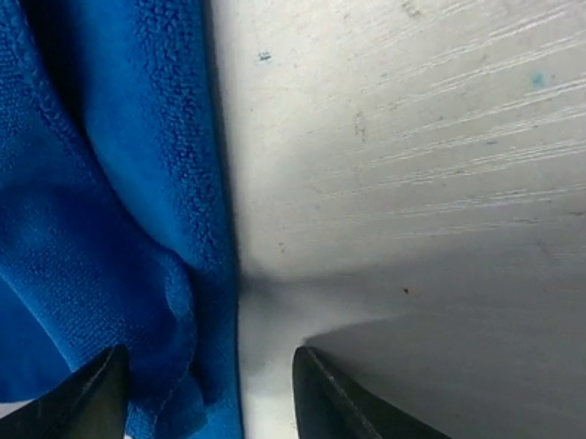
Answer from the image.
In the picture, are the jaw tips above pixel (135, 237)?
No.
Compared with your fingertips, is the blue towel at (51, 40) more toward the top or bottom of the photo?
The blue towel at (51, 40) is closer to the top edge than the fingertips.
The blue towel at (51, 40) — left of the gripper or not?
Yes
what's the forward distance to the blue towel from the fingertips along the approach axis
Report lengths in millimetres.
46 mm ahead.
